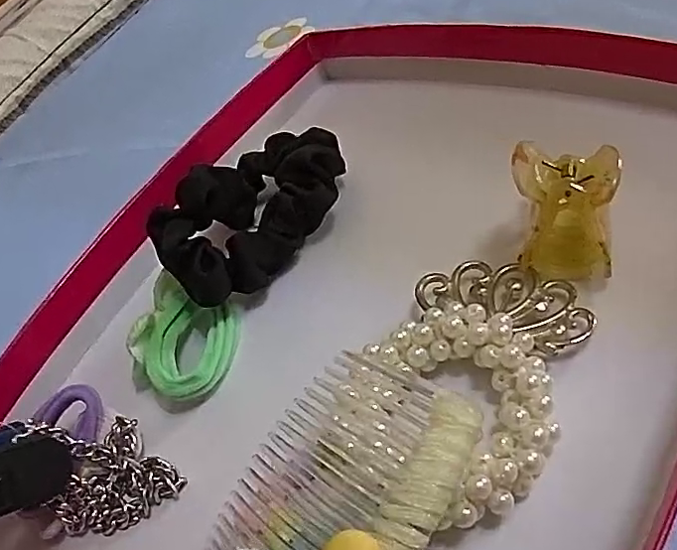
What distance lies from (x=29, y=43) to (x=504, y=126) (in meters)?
0.489

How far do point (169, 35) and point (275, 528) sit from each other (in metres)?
0.425

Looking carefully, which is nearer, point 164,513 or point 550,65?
point 164,513

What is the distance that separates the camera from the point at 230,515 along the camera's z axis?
0.154m

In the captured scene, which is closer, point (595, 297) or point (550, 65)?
point (595, 297)

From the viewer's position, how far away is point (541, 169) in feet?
0.551

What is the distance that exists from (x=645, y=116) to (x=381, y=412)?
0.513 feet

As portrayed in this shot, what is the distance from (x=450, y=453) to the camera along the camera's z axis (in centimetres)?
12.9

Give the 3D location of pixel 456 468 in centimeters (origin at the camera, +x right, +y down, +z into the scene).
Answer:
(2.6, 4.1, 12.6)

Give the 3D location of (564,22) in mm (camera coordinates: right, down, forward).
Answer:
(108, -129, 271)

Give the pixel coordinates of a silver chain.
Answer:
(112, 483)

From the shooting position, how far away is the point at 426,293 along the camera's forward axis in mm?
181

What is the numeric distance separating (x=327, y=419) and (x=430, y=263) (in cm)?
6.6

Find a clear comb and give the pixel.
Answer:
(319, 465)

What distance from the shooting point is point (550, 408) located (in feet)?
0.448

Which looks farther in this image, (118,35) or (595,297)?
(118,35)

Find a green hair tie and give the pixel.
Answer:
[186,342]

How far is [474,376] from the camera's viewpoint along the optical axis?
155mm

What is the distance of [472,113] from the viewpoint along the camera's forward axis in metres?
0.241

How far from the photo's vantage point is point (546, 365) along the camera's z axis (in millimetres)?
153

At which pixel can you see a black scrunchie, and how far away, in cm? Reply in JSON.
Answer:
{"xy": [254, 217], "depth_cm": 22.0}
